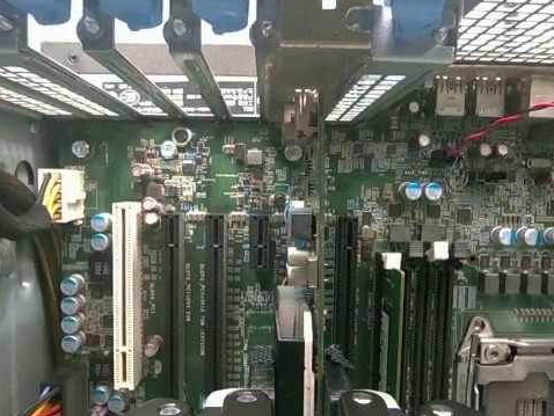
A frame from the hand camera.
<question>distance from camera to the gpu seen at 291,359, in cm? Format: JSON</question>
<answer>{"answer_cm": 11.9}</answer>
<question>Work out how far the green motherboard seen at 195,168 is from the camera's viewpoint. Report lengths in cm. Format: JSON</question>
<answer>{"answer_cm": 21.6}</answer>
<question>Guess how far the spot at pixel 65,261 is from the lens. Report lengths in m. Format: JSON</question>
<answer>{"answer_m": 0.215}</answer>
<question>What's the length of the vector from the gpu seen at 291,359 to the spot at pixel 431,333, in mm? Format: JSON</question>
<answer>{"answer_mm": 125}</answer>
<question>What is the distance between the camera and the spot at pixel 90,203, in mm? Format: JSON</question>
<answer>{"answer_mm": 215}</answer>
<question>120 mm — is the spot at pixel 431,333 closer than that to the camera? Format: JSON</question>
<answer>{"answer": false}</answer>
